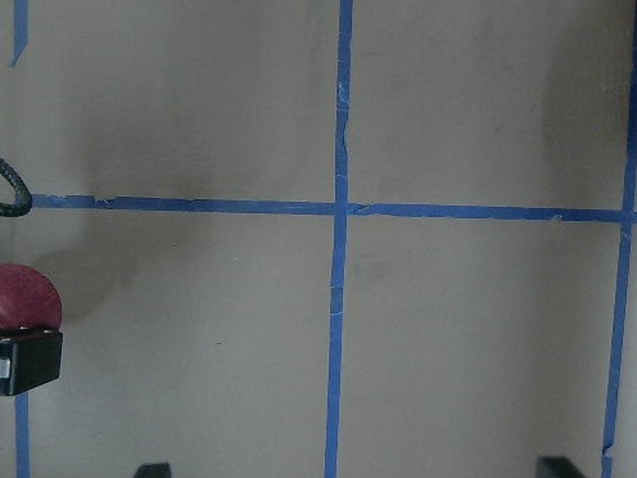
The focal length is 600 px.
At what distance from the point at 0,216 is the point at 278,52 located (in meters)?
0.243

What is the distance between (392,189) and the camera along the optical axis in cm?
47.1

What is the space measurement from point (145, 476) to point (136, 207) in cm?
34.1

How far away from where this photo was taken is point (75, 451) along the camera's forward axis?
1.508ft

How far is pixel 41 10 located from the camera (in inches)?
17.21

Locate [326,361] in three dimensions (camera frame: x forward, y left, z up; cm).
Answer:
(47.4, -0.7, -9.8)

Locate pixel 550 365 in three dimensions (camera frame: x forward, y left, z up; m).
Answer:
(0.493, -0.191, -0.105)

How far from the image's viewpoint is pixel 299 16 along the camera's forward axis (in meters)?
0.455

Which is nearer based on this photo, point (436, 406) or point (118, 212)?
point (118, 212)

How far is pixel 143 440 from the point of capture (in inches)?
18.28

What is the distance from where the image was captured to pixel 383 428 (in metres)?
0.483

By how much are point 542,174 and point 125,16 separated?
0.343 metres

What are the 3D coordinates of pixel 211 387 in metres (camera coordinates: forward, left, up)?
(0.467, 0.085, -0.118)

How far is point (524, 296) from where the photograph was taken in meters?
0.487

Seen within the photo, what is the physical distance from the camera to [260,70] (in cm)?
45.5

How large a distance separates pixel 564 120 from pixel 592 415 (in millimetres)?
246

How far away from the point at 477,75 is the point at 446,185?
8.8cm

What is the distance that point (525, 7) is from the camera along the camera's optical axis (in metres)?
0.471

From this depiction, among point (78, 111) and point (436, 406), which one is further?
point (436, 406)

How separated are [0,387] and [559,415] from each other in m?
0.420
